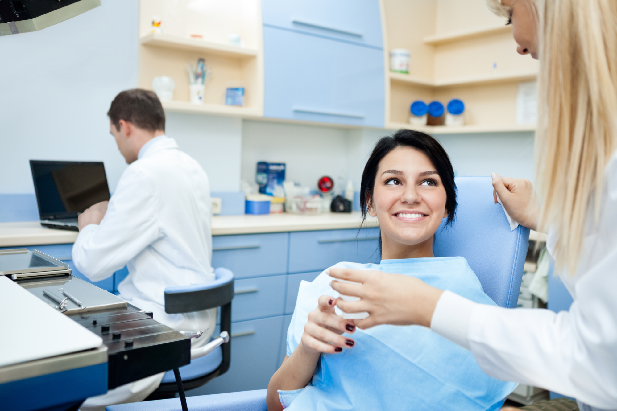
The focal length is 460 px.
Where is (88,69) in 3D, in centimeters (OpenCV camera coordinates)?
(-114, -70, 240)

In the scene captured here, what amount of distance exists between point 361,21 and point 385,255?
7.22 feet

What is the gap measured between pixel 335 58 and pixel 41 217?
1885 mm

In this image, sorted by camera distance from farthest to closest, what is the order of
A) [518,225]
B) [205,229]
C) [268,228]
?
1. [268,228]
2. [205,229]
3. [518,225]

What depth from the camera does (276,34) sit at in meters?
2.70

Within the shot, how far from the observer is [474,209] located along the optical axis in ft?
4.12

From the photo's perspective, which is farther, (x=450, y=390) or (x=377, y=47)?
(x=377, y=47)

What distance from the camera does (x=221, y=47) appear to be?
256 cm

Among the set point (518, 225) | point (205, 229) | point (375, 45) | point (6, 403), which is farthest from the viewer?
point (375, 45)

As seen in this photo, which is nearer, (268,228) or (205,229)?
(205,229)

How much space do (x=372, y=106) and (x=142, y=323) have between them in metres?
2.55

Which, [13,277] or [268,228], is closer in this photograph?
[13,277]

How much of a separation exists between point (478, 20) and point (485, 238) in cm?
271

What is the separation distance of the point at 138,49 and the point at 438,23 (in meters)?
2.36

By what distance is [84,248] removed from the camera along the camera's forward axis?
1659 millimetres

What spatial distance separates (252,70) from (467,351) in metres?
2.17

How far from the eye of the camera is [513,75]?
3.00 m

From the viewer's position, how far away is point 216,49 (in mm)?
2570

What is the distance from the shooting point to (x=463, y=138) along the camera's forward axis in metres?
3.55

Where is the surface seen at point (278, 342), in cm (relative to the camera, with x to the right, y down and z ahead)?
(-16, 74, 251)

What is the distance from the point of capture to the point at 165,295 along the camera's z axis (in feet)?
4.91

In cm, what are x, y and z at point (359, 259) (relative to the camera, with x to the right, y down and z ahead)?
(32, 34, 289)

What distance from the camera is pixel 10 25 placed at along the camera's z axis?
1441mm
